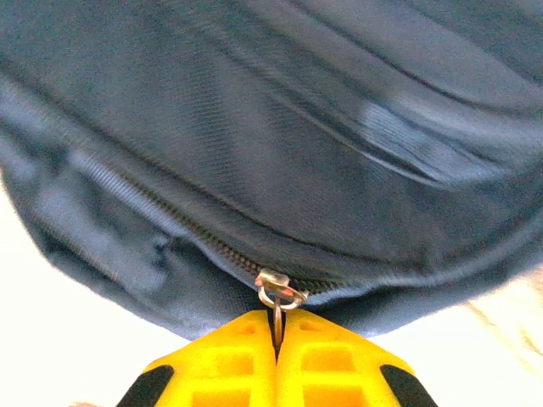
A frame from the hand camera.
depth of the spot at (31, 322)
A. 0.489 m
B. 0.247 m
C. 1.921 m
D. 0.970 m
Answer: B
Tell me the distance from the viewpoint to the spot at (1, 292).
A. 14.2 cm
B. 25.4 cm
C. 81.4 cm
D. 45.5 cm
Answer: B
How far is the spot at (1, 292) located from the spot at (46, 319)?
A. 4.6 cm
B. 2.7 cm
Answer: A
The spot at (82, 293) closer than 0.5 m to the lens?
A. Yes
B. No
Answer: A
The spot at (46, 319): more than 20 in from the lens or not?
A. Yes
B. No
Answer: B
